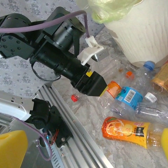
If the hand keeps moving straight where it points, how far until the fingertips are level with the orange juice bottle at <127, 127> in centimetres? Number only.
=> 19.4
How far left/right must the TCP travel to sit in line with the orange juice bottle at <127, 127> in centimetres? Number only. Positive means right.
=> +8.7
